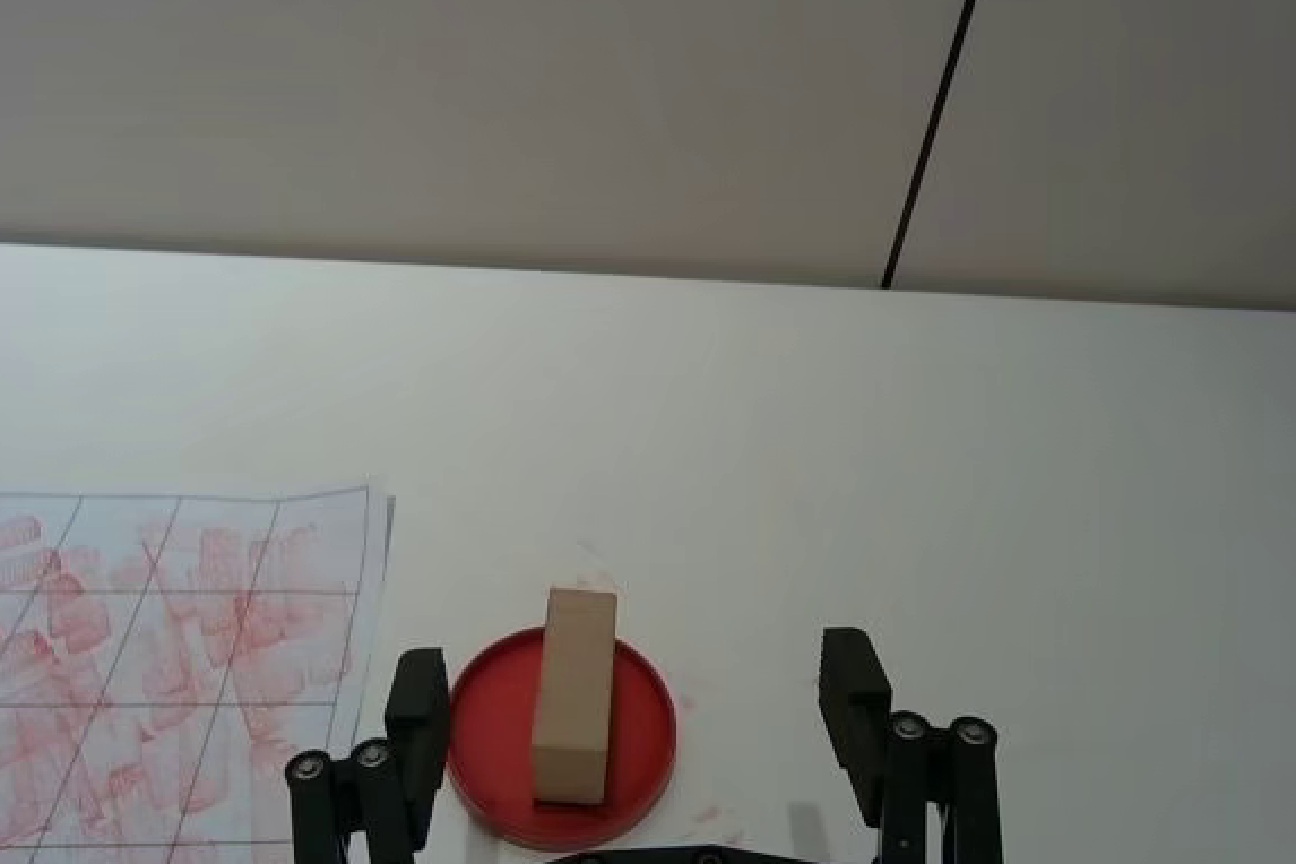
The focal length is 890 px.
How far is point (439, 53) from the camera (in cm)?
34.3
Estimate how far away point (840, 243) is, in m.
0.40
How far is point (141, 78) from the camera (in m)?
0.35
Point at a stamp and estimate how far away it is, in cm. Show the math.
Pixel: (573, 690)
Edge pixels: (540, 694), (612, 699)
Size in pixels = √((612 - 540)² + (699 - 694)²) = 72 px
Physical size ≈ 1.8 cm
Distance = focal length · physical size / size in pixels = 890 · 1.8 / 72 = 22.2 cm
